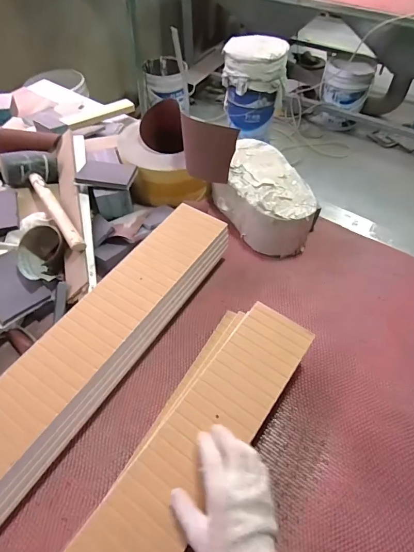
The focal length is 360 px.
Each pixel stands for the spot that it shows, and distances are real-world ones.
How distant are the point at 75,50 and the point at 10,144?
1.170m

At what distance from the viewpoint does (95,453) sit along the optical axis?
1.885ft

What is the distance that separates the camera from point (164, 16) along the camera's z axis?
6.627 feet

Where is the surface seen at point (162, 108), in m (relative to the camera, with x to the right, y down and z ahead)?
(-0.104, -0.396, 0.859)

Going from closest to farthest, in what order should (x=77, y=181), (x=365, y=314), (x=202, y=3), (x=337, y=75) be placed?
(x=365, y=314) → (x=77, y=181) → (x=337, y=75) → (x=202, y=3)

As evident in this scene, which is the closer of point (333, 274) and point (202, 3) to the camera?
point (333, 274)

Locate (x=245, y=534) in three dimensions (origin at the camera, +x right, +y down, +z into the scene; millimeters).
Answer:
(41, 273, 383)

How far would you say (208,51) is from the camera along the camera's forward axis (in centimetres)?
249.3

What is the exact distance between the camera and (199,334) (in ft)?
2.275

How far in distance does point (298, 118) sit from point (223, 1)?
88.7 cm

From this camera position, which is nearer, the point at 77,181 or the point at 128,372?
the point at 128,372

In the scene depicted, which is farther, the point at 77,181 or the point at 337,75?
the point at 337,75

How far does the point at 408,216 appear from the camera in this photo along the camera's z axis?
1.828 m

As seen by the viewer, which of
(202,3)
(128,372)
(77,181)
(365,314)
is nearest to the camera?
(128,372)

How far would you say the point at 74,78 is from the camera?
1.582 metres

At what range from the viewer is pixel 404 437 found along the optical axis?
0.586 metres

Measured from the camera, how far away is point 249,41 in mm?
1620

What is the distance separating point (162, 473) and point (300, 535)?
217mm

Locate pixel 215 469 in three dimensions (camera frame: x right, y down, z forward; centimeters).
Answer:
(1.0, 23.0, 43.3)

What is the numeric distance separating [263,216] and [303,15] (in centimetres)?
203.5

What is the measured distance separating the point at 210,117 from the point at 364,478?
7.319 feet

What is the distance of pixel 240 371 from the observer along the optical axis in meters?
0.564

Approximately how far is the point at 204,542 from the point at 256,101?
1.817 metres
